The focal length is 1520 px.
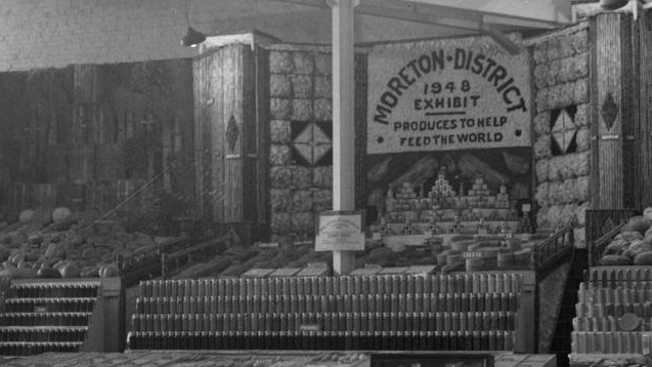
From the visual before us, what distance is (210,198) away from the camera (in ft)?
80.9

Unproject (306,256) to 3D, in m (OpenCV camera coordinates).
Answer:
(-0.29, 1.07, 22.29)

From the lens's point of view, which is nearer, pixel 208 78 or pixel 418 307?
pixel 418 307

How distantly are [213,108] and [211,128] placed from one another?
13.3 inches

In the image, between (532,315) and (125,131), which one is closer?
(532,315)

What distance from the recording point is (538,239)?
21.4 m

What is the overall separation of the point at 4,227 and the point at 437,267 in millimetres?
8773

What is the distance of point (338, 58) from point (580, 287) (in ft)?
20.1

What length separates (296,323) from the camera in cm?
1863

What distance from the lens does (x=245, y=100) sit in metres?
24.2

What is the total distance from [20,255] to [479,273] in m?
7.81

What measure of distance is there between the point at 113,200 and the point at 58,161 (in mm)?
1440

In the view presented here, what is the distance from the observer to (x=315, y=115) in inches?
966

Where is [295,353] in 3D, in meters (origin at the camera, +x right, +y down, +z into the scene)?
(-0.34, 1.89, 17.05)

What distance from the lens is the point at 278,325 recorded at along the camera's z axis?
1874cm

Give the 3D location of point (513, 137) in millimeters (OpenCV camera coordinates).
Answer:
(2966, -722, 24089)

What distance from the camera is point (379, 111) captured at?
24.7 meters

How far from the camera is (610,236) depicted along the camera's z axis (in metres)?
19.6

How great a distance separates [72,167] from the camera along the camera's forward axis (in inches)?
1044

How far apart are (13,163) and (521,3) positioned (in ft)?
30.7

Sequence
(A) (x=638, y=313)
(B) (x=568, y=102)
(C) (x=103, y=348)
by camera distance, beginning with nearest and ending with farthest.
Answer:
(A) (x=638, y=313) < (C) (x=103, y=348) < (B) (x=568, y=102)

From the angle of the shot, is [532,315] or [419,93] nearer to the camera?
[532,315]

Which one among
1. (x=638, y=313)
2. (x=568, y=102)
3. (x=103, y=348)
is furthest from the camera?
(x=568, y=102)
